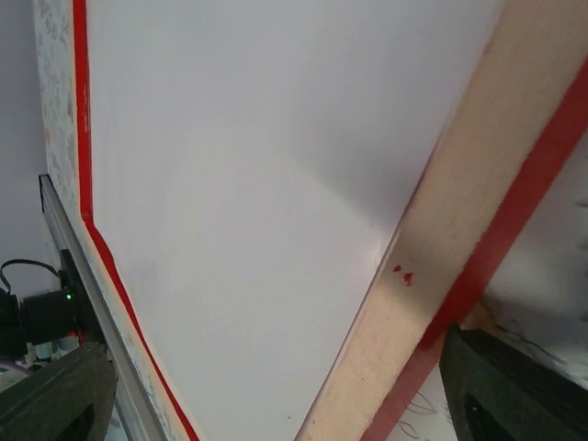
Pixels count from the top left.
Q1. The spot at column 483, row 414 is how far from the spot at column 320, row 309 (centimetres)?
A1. approximately 6.5 cm

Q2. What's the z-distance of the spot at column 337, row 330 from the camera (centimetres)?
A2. approximately 13.6 cm

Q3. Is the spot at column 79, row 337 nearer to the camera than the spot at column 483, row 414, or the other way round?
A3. the spot at column 483, row 414

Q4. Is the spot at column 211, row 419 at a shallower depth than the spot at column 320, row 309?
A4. no

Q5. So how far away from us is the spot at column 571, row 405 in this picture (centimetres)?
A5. approximately 6.2 cm

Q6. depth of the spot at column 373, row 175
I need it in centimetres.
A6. approximately 11.5 cm

